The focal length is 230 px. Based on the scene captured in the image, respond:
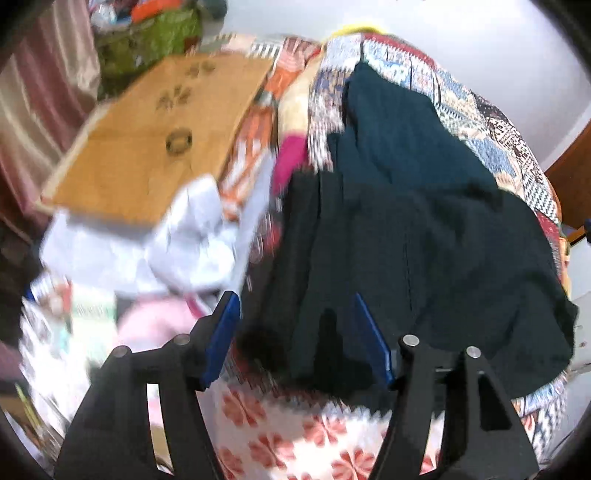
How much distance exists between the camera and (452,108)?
0.410 metres

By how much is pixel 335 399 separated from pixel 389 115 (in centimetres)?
39.6

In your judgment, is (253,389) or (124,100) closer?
(253,389)

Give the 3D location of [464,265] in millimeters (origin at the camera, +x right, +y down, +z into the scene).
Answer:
(158, 25, 170)

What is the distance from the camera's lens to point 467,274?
164 millimetres

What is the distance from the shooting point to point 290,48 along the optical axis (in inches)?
22.65

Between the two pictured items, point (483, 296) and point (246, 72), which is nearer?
point (483, 296)

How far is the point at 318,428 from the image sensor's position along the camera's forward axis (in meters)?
0.140

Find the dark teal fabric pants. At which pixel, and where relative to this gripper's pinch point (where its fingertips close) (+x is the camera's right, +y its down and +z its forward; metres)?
(417, 240), offset (0.110, -0.033, 0.055)

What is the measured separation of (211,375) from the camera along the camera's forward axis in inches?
2.53

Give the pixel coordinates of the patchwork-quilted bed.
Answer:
(491, 124)

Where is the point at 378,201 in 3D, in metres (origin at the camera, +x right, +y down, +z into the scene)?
(0.079, -0.036, 0.208)

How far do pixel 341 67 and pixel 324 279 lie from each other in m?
0.485

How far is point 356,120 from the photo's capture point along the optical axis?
29.9 centimetres

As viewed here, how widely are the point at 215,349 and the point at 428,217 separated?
0.701 feet

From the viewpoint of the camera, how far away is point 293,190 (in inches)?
8.47

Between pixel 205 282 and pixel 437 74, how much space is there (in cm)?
75.9

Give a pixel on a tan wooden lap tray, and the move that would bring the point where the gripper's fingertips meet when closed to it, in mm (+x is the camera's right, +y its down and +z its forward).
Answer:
[158,144], offset (-213, -181, 151)

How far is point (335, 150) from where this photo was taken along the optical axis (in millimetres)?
261

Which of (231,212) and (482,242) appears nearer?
(482,242)
